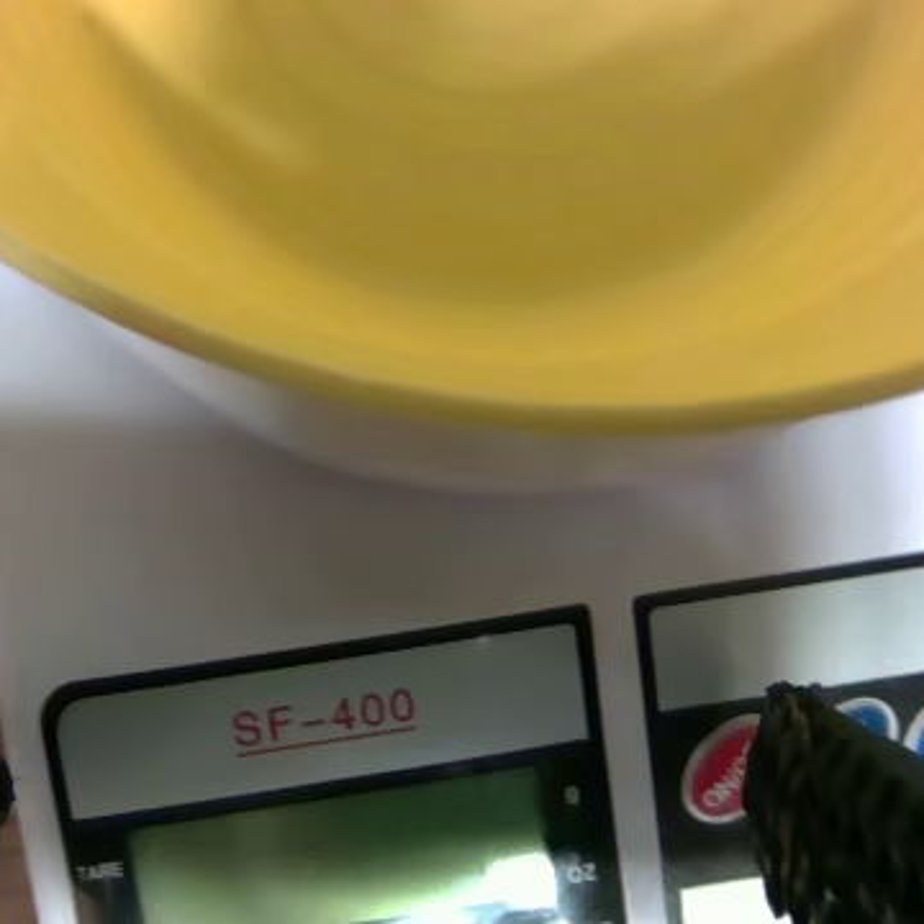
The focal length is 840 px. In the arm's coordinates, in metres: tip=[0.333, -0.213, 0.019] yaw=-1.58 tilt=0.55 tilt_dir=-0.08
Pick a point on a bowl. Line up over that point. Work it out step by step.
Bowl: at (524, 209)
Where the gripper would land: (363, 742)
Gap right in the image ≈ 0.014 m
Gap up in the image ≈ 0.059 m
Image right, in the arm's axes = (cos(yaw), sin(yaw)) = (cos(-1.58), sin(-1.58)) = (-0.009, -1.000)
Image up, in the arm's axes = (-sin(yaw), cos(yaw)) = (1.000, -0.009)
Move = gap right × image right + gap up × image up = 0.014 × (-0.009, -1.000) + 0.059 × (1.000, -0.009) = (0.059, -0.015) m
Goal = tip + move = (0.333, -0.213) + (0.059, -0.015) = (0.392, -0.228) m
Length of the move = √(0.059² + (-0.015)²) = 0.061 m
Lined up before moving (within 0.02 m)? 0.061 ≥ 0.02, so no
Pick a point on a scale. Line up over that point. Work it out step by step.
Scale: at (316, 555)
Where the gripper would land: (363, 742)
Gap right in the image ≈ -0.006 m
Gap up in the image ≈ 0.023 m
Image right, in the arm's axes = (cos(yaw), sin(yaw)) = (cos(-1.58), sin(-1.58)) = (-0.009, -1.000)
Image up, in the arm's axes = (-sin(yaw), cos(yaw)) = (1.000, -0.009)
Move = gap right × image right + gap up × image up = -0.006 × (-0.009, -1.000) + 0.023 × (1.000, -0.009) = (0.023, 0.006) m
Goal = tip + move = (0.333, -0.213) + (0.023, 0.006) = (0.356, -0.207) m
Length of the move = √(0.023² + 0.006²) = 0.024 m
Lined up before moving (within 0.02 m)? 0.024 ≥ 0.02, so no
